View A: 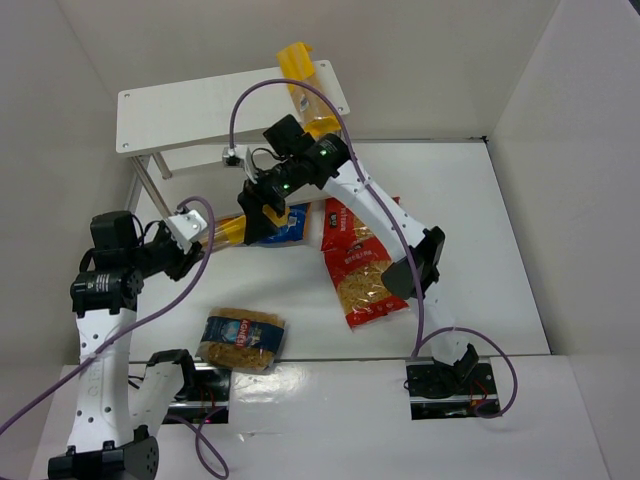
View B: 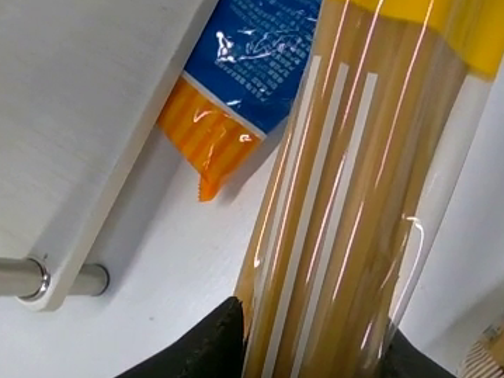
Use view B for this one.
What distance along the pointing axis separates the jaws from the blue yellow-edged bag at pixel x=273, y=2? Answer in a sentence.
The gripper's remaining advance to be level with the blue yellow-edged bag at pixel x=273, y=2 is 278 millimeters.

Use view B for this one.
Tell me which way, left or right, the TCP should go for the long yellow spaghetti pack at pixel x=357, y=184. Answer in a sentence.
To grasp the long yellow spaghetti pack at pixel x=357, y=184, the jaws have to slide right.

